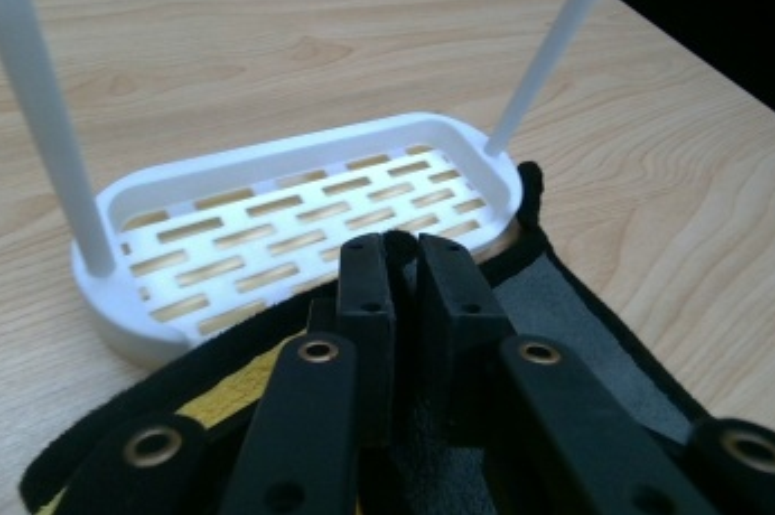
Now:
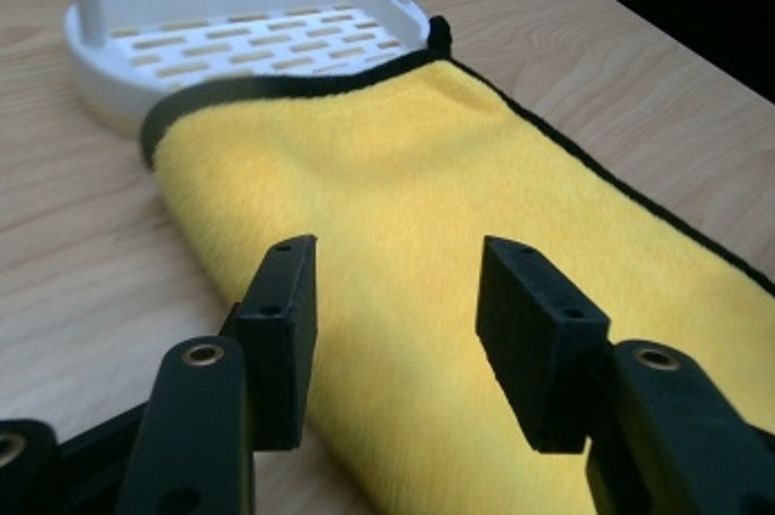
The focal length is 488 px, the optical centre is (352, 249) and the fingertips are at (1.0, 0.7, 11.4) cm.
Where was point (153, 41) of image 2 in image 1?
[182, 228]
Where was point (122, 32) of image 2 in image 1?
[147, 217]
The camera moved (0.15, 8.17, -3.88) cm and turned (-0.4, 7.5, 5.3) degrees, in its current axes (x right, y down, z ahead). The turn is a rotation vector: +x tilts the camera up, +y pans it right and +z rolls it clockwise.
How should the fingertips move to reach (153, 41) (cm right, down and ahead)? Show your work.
In image 1: (182, 228)
Lens distortion: small
With the camera's turn undone = (182, 228) rotated by (0.4, -7.5, -5.3) degrees = (105, 243)
Disparity in y = 243 - 41 = 202 px
Pixels from centre = 243 - 249 = -6 px
Depth = (focal length * move down - pixels from centre * move ahead) / disparity = (488 * 8.17 - (-6) * (-3.88)) / 202 = (3986.96 - 23.28) / 202 = 3963.68 / 202 = 19.6 cm
Right of the camera = (x - centre x) * depth / focal length = (153 - 352) * 19.6 / 488 = -8.0 cm
Down from the camera = (y - centre y) * depth / focal length = (41 - 249) * 19.6 / 488 = -8.4 cm
Offset = (right, down, depth) - fingertips = (-8.0, -8.4, 19.6) - (1.0, 0.7, 11.4) = (-9.0, -9.1, 8.2) cm
Would the fingertips close on that exact spot? no
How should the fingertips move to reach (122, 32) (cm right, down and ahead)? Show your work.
In image 1: (147, 217)
Lens distortion: small
With the camera's turn undone = (147, 217) rotated by (0.4, -7.5, -5.3) degrees = (65, 235)
Disparity in y = 235 - 32 = 203 px
Pixels from centre = 235 - 249 = -14 px
Depth = (focal length * move down - pixels from centre * move ahead) / disparity = (488 * 8.17 - (-14) * (-3.88)) / 203 = (3986.96 - 54.32) / 203 = 3932.64 / 203 = 19.4 cm
Right of the camera = (x - centre x) * depth / focal length = (122 - 352) * 19.4 / 488 = -9.1 cm
Down from the camera = (y - centre y) * depth / focal length = (32 - 249) * 19.4 / 488 = -8.6 cm
Offset = (right, down, depth) - fingertips = (-9.1, -8.6, 19.4) - (1.0, 0.7, 11.4) = (-10.1, -9.3, 8.0) cm
Would the fingertips close on that exact spot? no
